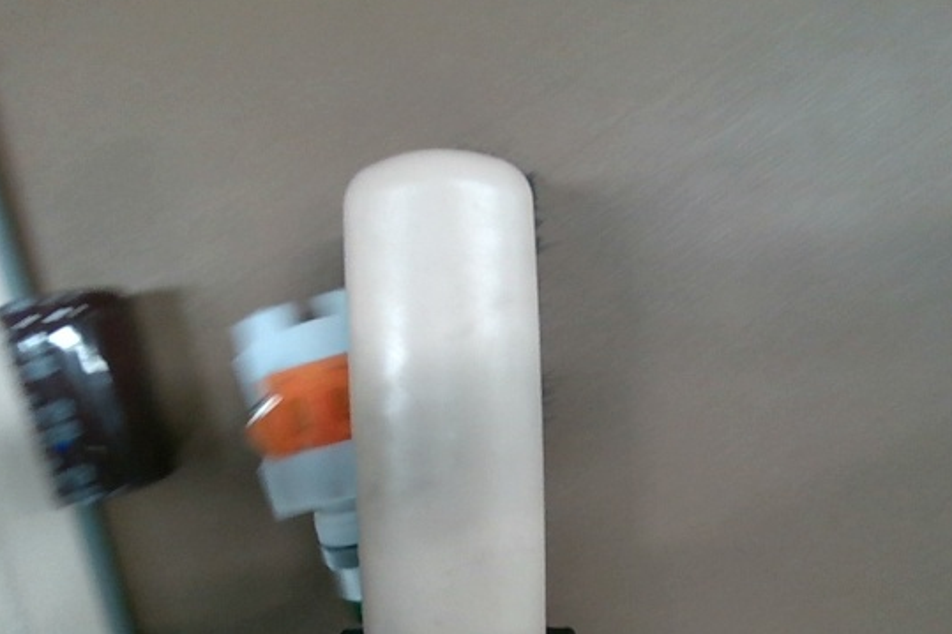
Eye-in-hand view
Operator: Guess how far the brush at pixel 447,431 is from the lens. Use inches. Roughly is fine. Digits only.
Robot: 5
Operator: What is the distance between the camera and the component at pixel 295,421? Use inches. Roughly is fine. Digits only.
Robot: 6
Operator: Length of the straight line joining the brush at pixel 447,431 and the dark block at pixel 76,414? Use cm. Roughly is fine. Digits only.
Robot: 10
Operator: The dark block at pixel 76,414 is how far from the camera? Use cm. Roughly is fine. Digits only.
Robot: 17
